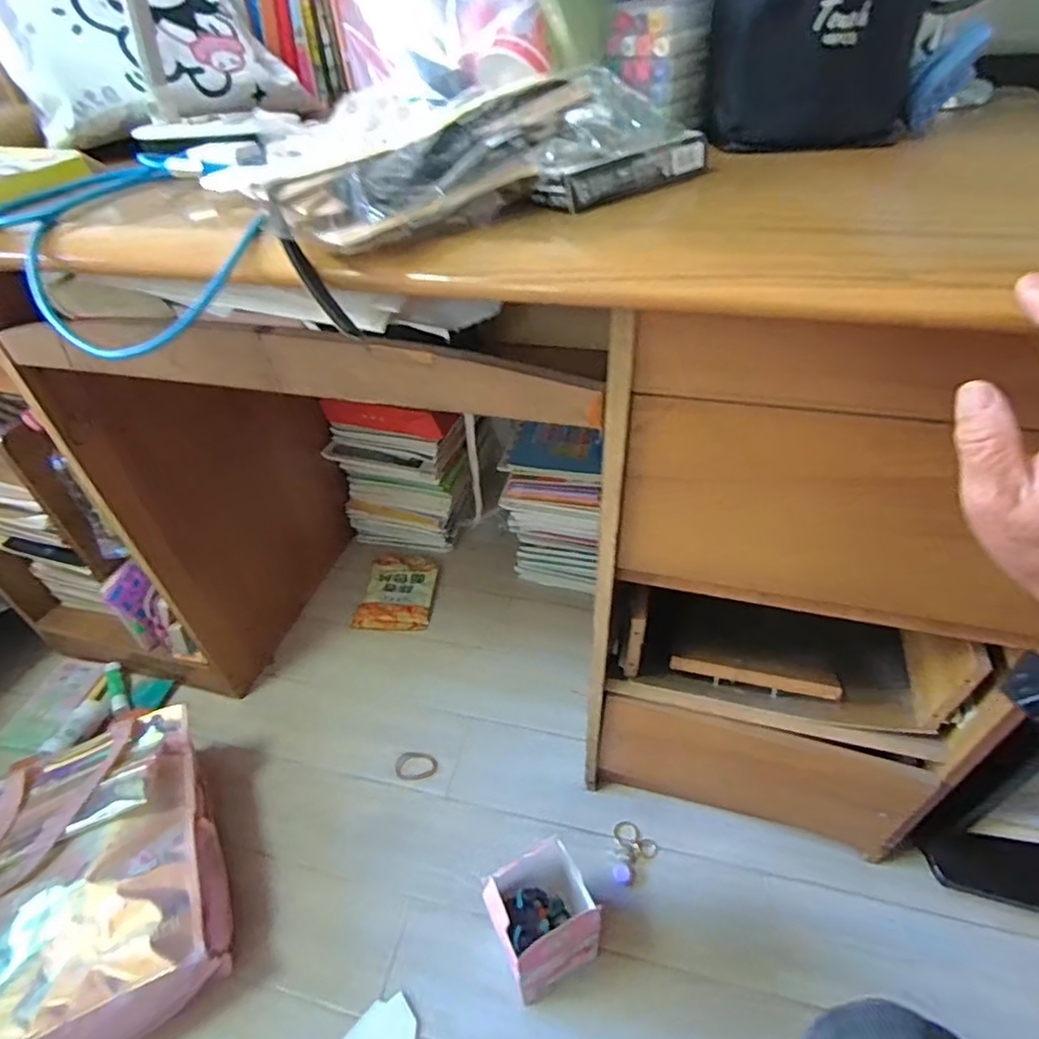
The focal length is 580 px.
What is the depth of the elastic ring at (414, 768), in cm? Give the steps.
Edge pixels: (394, 766), (438, 766)
Physical size ~ 6.7 cm
Apparent size = 438 - 394 = 44 px
Distance from the camera = focal length * physical size / apparent size = 580 * 6.7 / 44 = 88.3 cm
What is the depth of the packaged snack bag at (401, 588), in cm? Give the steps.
Edge pixels: (355, 610), (432, 609)
Physical size ~ 15.1 cm
Apparent size = sqrt((432 - 355)**2 + (610 - 609)**2) = 77 px
Distance from the camera = focal length * physical size / apparent size = 580 * 15.1 / 77 = 113.7 cm
